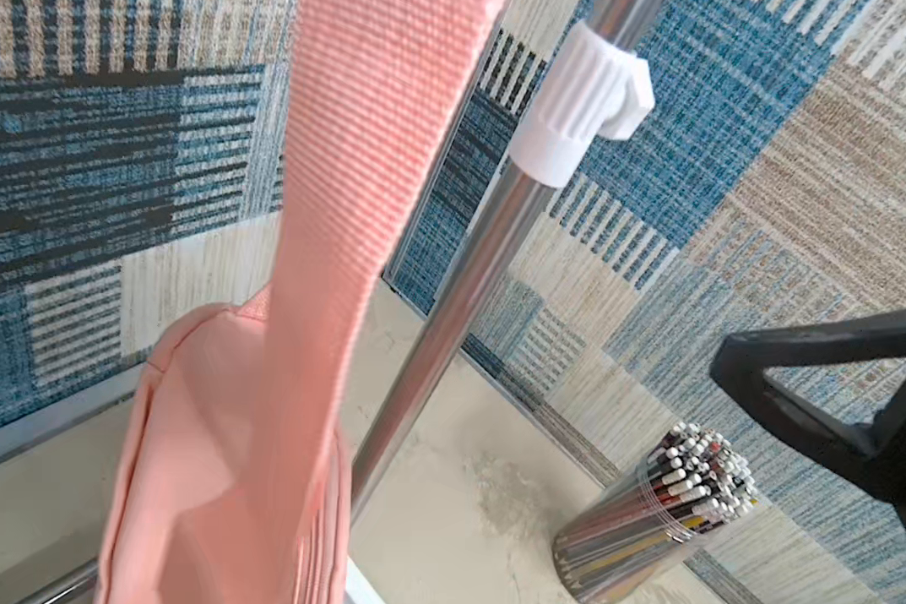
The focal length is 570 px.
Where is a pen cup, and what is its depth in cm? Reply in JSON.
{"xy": [657, 528], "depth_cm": 47.6}
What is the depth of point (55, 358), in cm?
45.3
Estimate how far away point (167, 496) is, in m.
0.309
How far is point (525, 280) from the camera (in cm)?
69.6
